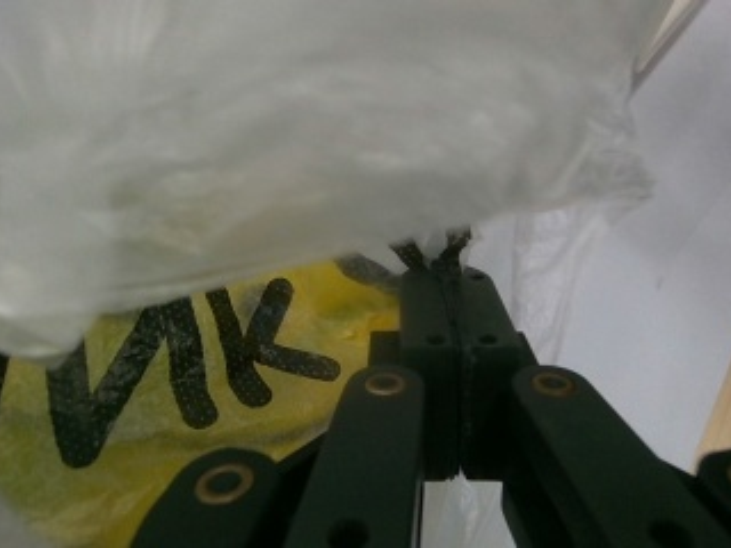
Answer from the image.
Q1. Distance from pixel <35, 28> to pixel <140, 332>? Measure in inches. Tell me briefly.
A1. The straight-line distance between pixel <140, 332> and pixel <35, 28> is 3.5 inches.

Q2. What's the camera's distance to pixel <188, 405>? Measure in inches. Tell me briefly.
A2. The camera sees pixel <188, 405> at a depth of 4.1 inches.

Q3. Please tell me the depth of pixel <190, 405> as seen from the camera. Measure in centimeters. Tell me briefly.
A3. In camera coordinates, pixel <190, 405> has a depth of 10.3 centimeters.

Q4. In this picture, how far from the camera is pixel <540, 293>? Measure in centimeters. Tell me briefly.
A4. Relative to the camera, pixel <540, 293> sits at a depth of 16.2 centimeters.

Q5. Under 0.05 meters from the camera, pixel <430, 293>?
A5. Nope.

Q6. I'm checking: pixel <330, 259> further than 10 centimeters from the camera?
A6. Yep.

